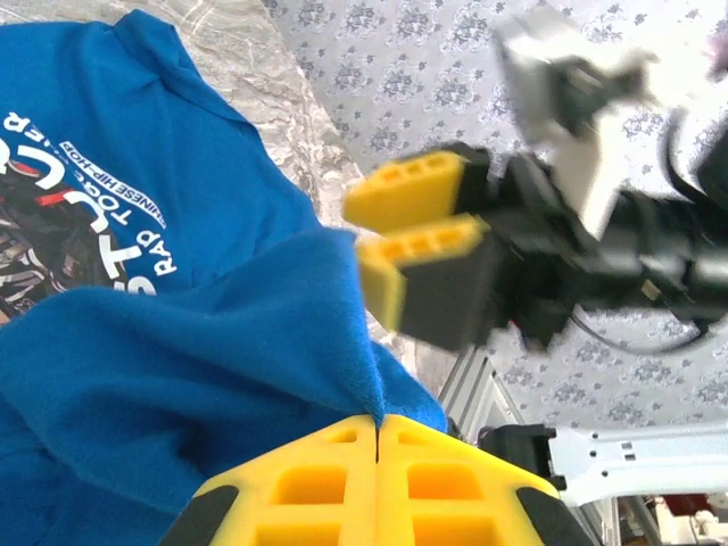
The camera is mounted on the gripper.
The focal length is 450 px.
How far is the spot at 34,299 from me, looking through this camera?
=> 259 mm
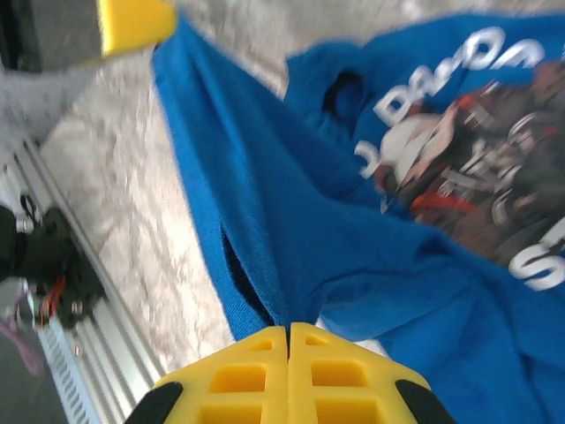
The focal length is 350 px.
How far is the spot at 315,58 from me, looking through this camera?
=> 309 mm
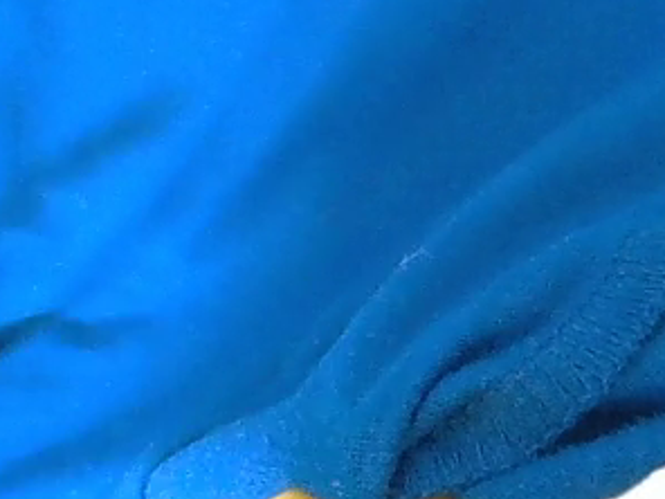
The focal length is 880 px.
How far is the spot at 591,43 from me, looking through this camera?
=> 207 mm
